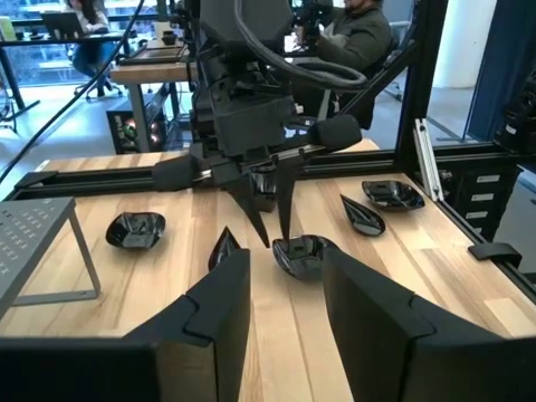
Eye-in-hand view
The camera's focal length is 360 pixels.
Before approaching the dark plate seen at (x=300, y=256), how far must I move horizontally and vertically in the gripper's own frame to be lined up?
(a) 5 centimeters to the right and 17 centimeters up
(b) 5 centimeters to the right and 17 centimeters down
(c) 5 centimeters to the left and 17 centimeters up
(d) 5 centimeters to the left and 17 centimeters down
(b)
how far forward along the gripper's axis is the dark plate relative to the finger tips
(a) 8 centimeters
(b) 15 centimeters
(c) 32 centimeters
(c)
